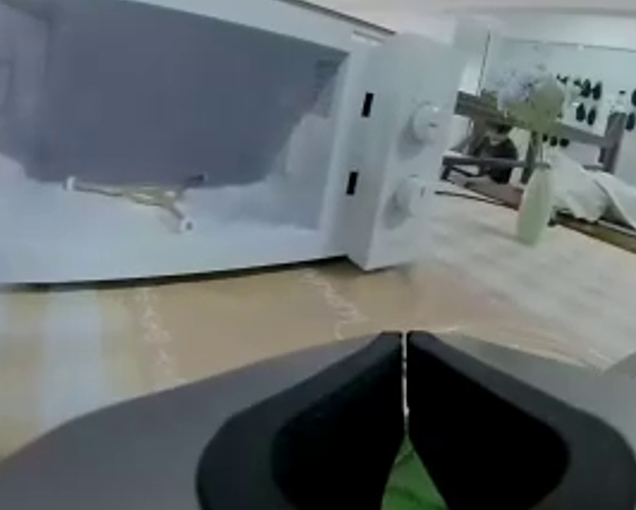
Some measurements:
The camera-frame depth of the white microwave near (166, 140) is 0.436 m.
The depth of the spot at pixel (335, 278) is 0.387 m.
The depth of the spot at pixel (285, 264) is 0.399 m.
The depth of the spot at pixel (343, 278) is 0.388 m.
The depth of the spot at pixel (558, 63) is 3.650 m.
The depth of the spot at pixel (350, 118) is 0.322 m.
